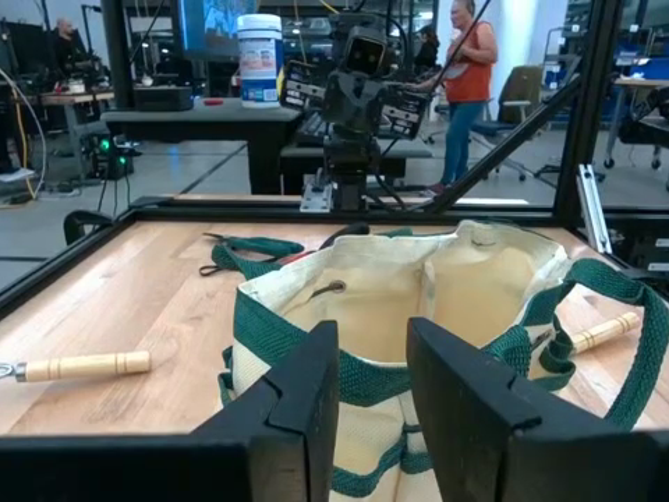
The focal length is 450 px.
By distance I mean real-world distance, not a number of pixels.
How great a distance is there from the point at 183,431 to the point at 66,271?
0.360 m

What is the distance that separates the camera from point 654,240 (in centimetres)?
77.4

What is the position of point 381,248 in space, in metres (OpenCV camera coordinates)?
(0.022, -0.001, 0.212)

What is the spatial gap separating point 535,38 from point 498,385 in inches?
236.88

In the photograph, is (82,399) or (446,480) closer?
(446,480)

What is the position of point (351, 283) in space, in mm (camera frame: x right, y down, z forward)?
(8, 15, 203)

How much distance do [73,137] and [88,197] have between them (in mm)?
836

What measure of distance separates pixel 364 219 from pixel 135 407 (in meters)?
0.508

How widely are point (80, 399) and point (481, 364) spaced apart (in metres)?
0.369

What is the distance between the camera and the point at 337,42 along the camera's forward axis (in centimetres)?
59.6

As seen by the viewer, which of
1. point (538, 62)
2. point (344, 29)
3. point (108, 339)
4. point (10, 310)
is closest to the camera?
point (108, 339)

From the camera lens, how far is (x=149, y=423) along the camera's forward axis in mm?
328

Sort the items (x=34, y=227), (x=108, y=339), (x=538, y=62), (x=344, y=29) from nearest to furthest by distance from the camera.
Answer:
1. (x=108, y=339)
2. (x=344, y=29)
3. (x=34, y=227)
4. (x=538, y=62)

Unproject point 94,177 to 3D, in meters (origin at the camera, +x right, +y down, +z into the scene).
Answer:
(-2.717, -0.827, 5.029)

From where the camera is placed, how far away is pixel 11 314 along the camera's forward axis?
47.2 cm

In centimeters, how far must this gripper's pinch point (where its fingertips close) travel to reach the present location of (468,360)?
3.4

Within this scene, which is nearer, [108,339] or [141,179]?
[108,339]

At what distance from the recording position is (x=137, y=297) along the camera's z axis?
1.682 feet

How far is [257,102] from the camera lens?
119.6 centimetres

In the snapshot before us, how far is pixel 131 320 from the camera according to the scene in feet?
1.529

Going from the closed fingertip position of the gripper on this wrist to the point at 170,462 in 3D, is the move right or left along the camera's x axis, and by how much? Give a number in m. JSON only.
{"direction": "left", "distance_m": 0.021}

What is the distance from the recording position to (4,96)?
406.3 centimetres

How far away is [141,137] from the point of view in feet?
3.692

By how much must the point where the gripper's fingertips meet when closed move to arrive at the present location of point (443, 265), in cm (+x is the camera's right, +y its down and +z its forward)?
(4.5, -1.3, 11.3)

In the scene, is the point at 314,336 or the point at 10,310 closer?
the point at 314,336

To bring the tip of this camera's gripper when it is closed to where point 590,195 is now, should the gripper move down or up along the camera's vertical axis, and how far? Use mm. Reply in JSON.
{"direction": "up", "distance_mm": 107}

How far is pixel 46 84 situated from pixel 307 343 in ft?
17.667
